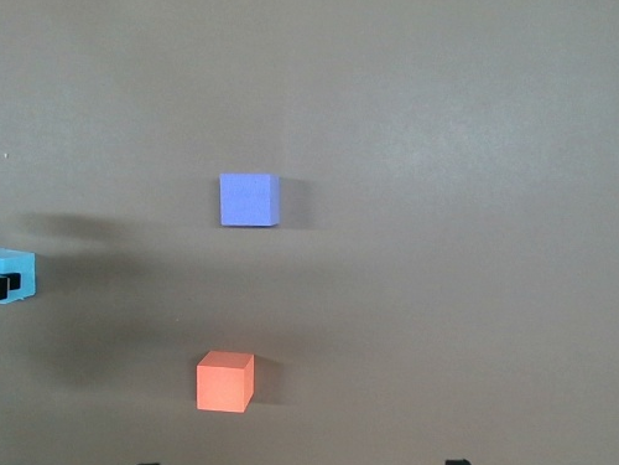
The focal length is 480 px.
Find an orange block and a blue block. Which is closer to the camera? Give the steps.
Orange block: pixel (224, 373), depth ≈ 61.3 cm
Blue block: pixel (249, 196), depth ≈ 55.6 cm
Comparison: 55.6 < 61.3
Answer: blue block
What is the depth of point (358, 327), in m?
0.65
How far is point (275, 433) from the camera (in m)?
0.69
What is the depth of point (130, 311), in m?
0.67
